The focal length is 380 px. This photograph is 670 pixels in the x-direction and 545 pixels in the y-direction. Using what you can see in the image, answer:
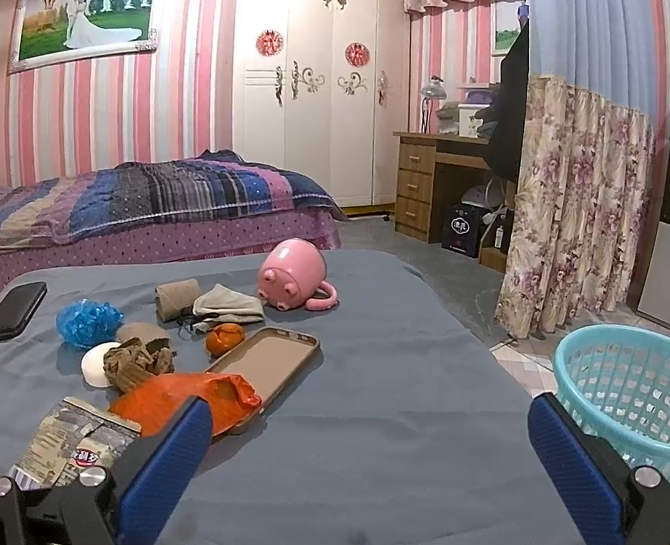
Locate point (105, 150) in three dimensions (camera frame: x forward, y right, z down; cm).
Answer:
(262.5, -190.0, -100.5)

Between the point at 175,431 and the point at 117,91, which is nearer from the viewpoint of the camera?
the point at 175,431

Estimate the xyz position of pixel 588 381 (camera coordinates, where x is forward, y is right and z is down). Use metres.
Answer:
(0.421, 0.341, 0.148)

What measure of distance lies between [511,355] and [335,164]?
2.225 metres

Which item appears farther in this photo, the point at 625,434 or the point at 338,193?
the point at 338,193

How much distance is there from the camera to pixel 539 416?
0.093m

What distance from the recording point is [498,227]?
2.110 meters

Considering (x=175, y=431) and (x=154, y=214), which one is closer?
(x=175, y=431)

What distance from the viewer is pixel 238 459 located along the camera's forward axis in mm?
253

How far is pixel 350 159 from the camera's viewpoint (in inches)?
121.08

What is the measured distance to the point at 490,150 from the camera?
1.814 meters

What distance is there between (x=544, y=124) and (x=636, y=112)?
0.633 metres

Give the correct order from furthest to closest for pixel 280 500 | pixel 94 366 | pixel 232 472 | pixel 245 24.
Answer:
1. pixel 245 24
2. pixel 94 366
3. pixel 232 472
4. pixel 280 500

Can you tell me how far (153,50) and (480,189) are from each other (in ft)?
9.203

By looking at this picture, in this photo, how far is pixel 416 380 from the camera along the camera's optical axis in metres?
0.343

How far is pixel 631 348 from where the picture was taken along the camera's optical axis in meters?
0.395

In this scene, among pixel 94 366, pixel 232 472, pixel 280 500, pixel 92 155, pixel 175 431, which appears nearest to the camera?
pixel 175 431

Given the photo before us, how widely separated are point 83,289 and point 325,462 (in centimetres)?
48.0

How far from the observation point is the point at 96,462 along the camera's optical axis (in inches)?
7.96

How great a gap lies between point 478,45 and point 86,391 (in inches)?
122.32

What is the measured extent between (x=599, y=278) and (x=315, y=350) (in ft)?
4.940

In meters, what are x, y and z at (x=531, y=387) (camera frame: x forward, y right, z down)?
(1.062, 0.621, 0.365)

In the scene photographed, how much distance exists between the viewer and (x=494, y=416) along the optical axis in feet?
0.944
